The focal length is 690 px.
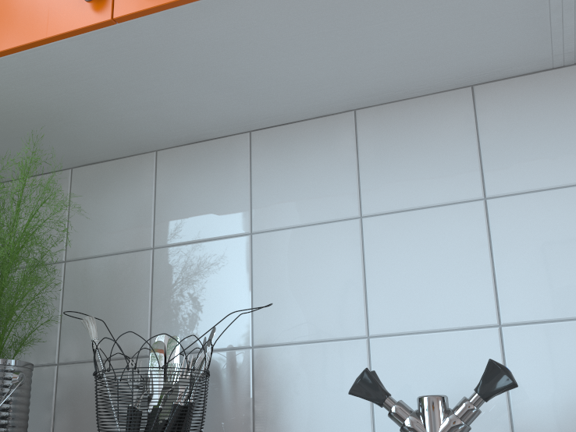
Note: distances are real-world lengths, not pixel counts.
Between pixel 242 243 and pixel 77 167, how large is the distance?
399 millimetres

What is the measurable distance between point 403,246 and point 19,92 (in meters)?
0.63

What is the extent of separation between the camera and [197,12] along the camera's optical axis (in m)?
0.88

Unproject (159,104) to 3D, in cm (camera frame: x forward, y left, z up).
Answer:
(110, 20, 18)

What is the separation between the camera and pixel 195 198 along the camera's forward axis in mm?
1195

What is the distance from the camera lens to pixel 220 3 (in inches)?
34.0

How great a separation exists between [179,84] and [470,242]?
488 mm

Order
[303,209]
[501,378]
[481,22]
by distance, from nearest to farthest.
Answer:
1. [501,378]
2. [481,22]
3. [303,209]

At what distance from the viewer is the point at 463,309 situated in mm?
970

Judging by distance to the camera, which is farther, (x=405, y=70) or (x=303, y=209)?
(x=303, y=209)

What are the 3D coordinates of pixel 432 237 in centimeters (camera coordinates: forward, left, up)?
(102, -21, -3)

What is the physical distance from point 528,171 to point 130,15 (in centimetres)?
59

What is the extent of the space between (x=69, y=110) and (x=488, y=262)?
0.69 meters

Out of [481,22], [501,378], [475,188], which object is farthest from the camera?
[475,188]

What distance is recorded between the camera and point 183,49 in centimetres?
96

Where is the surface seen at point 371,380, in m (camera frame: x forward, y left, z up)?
(0.86, -0.10, -0.21)

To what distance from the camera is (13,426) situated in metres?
1.02

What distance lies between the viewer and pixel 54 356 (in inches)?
47.5

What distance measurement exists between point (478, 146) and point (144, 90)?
0.51 m

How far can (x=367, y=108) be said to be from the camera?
3.69ft

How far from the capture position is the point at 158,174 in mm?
1240

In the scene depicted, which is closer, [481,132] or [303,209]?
[481,132]

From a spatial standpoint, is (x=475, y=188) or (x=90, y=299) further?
(x=90, y=299)
